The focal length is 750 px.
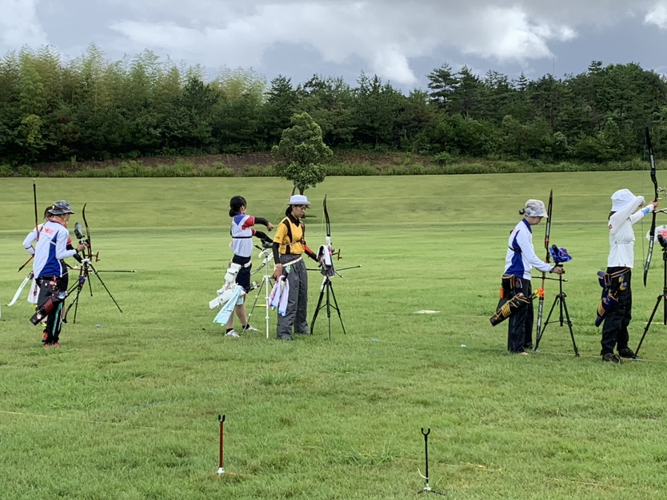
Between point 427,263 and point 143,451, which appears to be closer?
point 143,451

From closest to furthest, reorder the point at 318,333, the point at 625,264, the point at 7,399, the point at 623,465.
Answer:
1. the point at 623,465
2. the point at 7,399
3. the point at 625,264
4. the point at 318,333

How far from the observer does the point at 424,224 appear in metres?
51.4

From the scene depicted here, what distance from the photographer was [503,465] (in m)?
5.69

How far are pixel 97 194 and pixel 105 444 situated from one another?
6534 centimetres

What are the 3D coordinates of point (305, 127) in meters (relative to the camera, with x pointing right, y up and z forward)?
(-2.39, 10.65, 64.69)

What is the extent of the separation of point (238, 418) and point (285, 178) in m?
62.5

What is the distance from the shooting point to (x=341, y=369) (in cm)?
908

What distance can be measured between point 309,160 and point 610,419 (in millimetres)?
58209

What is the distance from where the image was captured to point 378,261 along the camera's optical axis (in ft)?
78.7

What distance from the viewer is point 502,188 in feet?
231

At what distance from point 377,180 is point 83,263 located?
6491 centimetres

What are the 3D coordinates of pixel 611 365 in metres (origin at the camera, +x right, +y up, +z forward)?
(3.41, -1.42, 9.16)

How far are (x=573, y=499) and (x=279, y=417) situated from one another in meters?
2.90

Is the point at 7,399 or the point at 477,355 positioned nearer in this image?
the point at 7,399

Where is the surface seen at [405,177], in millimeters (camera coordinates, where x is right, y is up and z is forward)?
(7422, 7505, 77312)

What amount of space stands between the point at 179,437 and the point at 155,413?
2.91 feet

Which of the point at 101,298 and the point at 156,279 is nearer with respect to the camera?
the point at 101,298

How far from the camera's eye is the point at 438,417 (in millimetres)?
6926

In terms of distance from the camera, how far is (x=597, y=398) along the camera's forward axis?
758 centimetres

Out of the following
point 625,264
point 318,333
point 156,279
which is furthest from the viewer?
point 156,279

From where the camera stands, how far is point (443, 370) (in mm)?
9031

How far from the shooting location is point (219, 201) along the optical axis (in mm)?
65438
